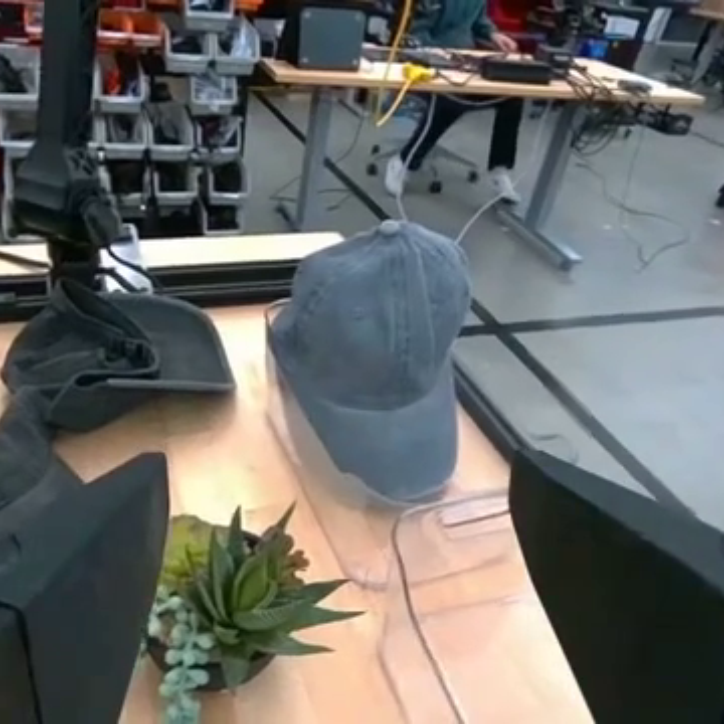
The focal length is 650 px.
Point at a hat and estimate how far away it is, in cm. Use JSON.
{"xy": [365, 328], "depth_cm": 47.0}
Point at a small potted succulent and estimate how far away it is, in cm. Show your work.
Position in the image: (236, 600)
Edges: (184, 518), (264, 669)
Size in pixels = √((264 − 184)² + (669 − 518)²) = 171 px
Real size ≈ 10.2 cm
Distance = focal length × real size / size in pixels = 650 × 10.2 / 171 = 38.8 cm
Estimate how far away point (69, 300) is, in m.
0.671
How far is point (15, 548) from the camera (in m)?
0.070
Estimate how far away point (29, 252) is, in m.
0.870
